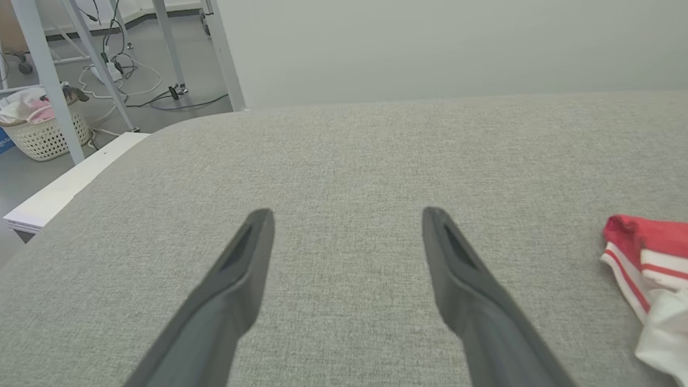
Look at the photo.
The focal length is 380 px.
Need depth of the surface at column 228, row 51 from the camera. I need it in inches. A rough figure will do. Tell me briefly.
=> 27 in from the camera.
In the actual world, the surface at column 538, row 307 is how far from the surface at column 606, row 271? I need it in inches. A rough figure will do. Tell me briefly.
=> Around 2 in.
The surface at column 172, row 85 — depth? I need it in inches. A rough figure will do. Tell me briefly.
=> 66 in.
Relative to the camera, is the surface at column 356, row 116 nearer than the surface at column 113, row 382? Return a boolean.
=> False
Please report the distance between the lens and the surface at column 606, row 271. I need it in inches. A rough figure will do. Tell me briefly.
=> The depth is 8 in.
